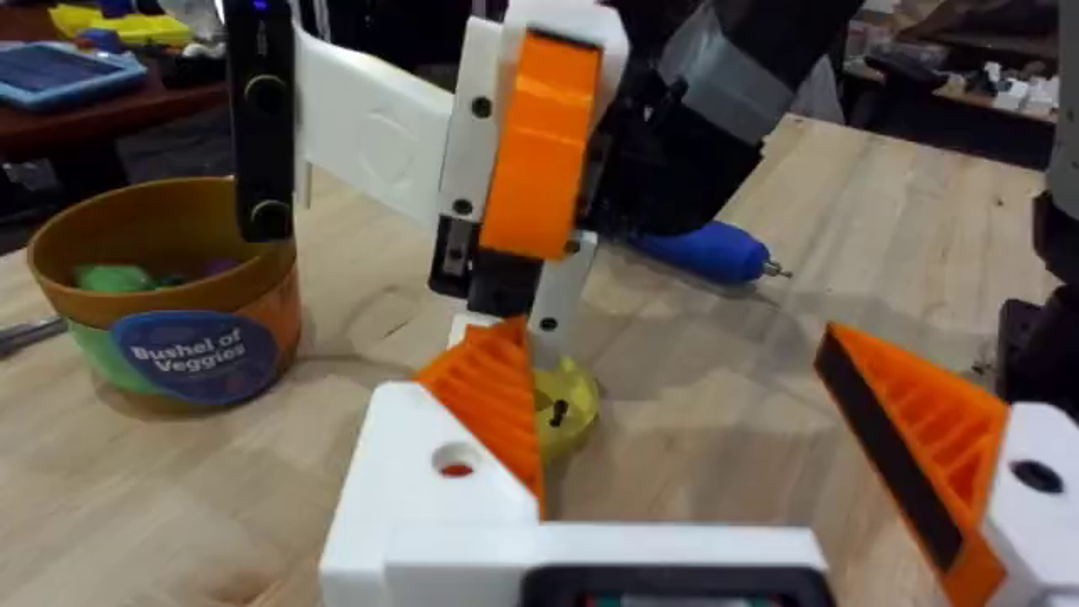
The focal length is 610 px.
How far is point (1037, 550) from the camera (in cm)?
11.9
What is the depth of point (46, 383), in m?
0.399
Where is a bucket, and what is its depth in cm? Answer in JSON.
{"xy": [189, 344], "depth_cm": 34.0}
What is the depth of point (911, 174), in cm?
74.5
